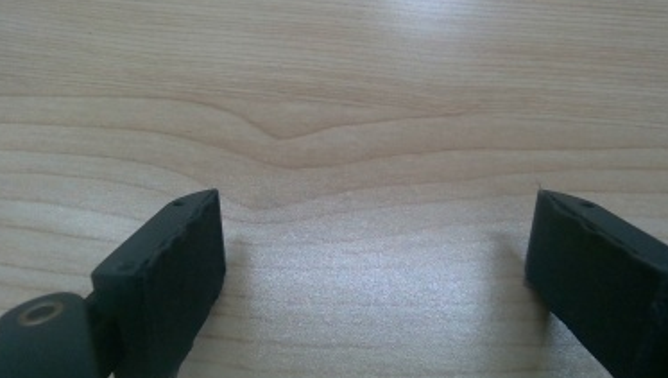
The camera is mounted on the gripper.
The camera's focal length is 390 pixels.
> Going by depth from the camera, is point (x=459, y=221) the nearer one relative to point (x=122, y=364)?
No.
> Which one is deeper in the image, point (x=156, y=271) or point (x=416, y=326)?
Point (x=416, y=326).
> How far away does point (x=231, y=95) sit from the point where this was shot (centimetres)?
13.5cm.
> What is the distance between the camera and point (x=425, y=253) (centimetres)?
10.8cm.
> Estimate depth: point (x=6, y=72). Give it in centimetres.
14.1cm.
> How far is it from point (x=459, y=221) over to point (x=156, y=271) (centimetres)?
8.1cm.
